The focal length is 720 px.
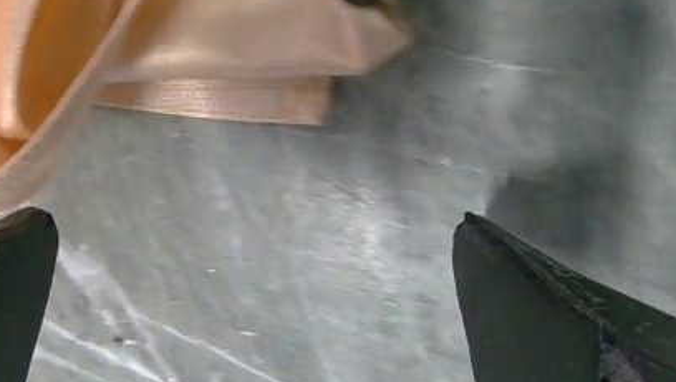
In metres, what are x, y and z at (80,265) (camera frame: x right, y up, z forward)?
(-0.079, -0.023, 0.215)

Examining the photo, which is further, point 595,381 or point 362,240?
point 362,240

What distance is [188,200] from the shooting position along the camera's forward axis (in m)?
0.191

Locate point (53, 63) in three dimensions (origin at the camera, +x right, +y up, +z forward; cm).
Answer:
(-6.6, 3.0, 16.1)

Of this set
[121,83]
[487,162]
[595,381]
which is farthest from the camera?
[121,83]

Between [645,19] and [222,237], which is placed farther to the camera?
[222,237]

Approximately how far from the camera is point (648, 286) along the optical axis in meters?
0.154

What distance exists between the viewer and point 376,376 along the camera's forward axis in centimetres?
18.7

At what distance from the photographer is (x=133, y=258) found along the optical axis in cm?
20.6

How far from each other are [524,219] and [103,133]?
0.372 ft

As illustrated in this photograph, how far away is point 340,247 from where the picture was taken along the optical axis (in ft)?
0.585

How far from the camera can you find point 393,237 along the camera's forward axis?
17.2 cm

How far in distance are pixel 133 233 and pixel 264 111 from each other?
6.1cm

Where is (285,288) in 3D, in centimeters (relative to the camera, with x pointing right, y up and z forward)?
(-1.4, -2.5, 18.9)

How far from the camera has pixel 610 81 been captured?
0.142 metres

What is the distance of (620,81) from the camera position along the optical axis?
14.2 cm

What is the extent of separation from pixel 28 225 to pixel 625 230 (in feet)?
0.389

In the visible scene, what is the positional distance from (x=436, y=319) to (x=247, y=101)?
6.9 cm

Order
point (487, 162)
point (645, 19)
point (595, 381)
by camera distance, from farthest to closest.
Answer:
point (487, 162), point (645, 19), point (595, 381)

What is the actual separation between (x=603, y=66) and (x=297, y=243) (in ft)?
0.273

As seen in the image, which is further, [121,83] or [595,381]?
[121,83]

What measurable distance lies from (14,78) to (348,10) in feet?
0.255

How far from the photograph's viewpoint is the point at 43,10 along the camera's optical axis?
157mm
